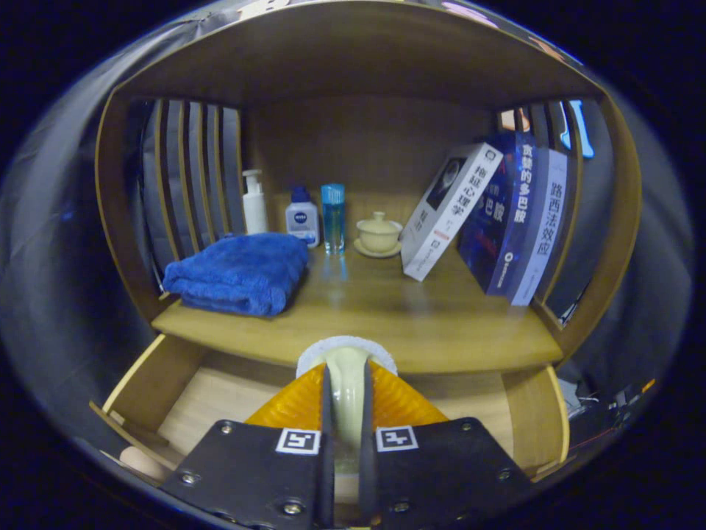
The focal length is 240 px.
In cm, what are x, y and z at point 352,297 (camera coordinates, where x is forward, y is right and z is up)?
(31.6, 0.0, -5.0)

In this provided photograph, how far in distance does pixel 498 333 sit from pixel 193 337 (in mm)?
364

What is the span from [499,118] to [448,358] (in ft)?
1.66

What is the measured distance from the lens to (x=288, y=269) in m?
0.30

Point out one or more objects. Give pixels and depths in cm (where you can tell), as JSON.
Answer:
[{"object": "rounded wooden knob", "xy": [142, 462]}, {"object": "saucer", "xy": [386, 255], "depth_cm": 41.2}, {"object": "bench", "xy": [385, 316], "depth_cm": 27.8}, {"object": "folded blue towel", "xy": [239, 272], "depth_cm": 25.4}, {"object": "clear blue bottle", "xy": [333, 218]}, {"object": "white pump bottle", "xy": [254, 202], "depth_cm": 41.3}]

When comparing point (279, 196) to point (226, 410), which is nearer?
point (226, 410)

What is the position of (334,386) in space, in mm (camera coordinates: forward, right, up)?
(113, -9, -74)

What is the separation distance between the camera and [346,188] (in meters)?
0.47

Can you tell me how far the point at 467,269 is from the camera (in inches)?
15.68

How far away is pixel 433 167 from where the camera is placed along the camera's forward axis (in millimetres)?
427

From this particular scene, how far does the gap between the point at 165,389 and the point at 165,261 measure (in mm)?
501

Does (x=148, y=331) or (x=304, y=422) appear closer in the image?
(x=304, y=422)

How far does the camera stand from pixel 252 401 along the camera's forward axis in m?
0.27

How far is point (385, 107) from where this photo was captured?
0.37 m

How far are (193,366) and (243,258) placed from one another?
228 mm

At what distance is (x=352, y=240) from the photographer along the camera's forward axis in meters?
0.51

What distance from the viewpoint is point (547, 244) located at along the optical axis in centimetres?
23.9

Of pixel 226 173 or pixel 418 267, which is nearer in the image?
pixel 418 267
